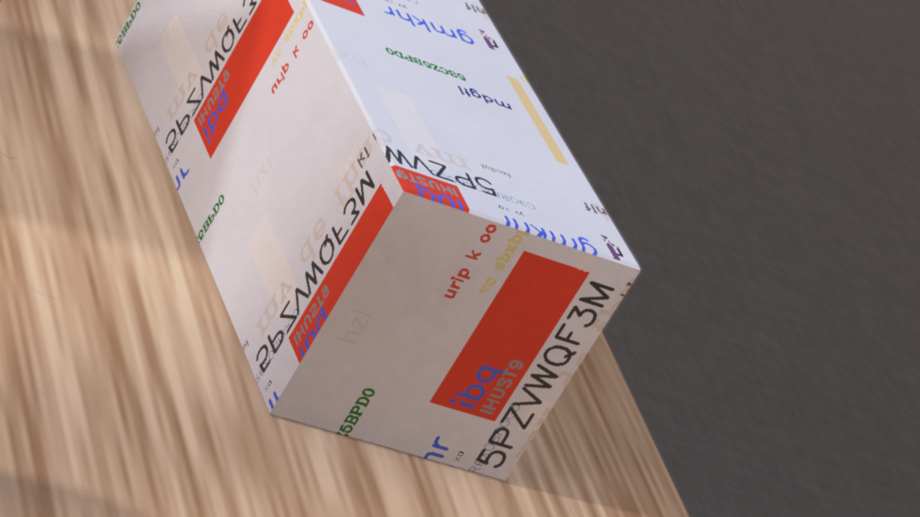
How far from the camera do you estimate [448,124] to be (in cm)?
82.5

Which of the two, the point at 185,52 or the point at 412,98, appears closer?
the point at 412,98

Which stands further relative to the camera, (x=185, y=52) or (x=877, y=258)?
(x=877, y=258)

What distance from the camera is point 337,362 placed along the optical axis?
0.80 metres

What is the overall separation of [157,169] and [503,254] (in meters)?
0.14

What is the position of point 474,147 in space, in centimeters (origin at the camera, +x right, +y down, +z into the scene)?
(0.4, -2.9, 82.1)

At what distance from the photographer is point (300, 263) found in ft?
2.66

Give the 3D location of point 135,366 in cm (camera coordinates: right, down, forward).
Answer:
(-8.0, 2.7, 78.8)

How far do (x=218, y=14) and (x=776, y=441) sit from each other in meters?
1.92

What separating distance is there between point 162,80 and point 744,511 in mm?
1747

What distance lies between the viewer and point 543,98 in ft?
10.45

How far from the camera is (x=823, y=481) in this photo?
274.4 cm

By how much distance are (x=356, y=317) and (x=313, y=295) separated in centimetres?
1.4

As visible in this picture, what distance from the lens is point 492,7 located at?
3.33m

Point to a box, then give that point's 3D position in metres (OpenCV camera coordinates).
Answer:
(382, 215), at (-0.019, -0.011, 0.780)

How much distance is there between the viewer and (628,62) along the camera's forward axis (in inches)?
134.42

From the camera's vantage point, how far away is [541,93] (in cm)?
319.3
